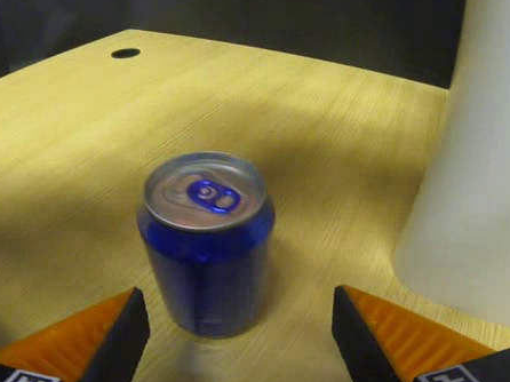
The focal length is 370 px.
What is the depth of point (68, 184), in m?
0.304
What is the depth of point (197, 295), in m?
0.152
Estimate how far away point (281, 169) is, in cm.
32.0
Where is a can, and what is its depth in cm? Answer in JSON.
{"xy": [208, 214], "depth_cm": 13.5}
